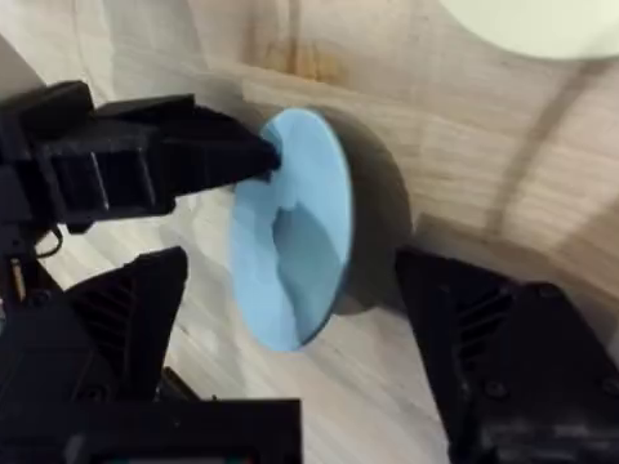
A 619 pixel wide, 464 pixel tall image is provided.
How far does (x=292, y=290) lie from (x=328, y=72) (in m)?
0.102

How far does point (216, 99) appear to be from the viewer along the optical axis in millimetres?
279

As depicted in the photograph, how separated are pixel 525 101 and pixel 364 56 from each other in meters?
0.069

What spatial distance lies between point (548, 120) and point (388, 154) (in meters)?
0.064

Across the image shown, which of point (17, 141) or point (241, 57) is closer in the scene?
point (17, 141)

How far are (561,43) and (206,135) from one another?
14.6cm

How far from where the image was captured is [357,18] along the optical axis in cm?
19.5

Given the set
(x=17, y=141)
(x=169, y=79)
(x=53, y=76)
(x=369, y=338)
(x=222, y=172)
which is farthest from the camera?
(x=53, y=76)

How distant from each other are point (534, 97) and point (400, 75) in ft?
0.171

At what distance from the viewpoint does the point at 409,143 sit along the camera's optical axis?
0.193m

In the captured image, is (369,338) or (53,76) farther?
(53,76)

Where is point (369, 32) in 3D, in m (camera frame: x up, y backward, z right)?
(0.082, -0.193, 0.024)

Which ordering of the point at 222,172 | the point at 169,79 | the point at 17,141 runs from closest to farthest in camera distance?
1. the point at 17,141
2. the point at 222,172
3. the point at 169,79

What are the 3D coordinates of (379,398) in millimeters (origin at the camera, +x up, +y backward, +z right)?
(-86, -247, 36)

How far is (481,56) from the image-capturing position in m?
0.164

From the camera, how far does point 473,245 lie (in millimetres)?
186

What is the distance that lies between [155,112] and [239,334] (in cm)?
16.3

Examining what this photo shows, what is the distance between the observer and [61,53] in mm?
428

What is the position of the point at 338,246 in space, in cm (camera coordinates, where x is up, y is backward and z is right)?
(-0.6, -19.0, 1.1)

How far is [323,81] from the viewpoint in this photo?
0.711 ft

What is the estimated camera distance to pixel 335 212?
0.634ft

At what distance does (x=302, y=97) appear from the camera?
0.229m

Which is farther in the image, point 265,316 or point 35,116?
point 265,316
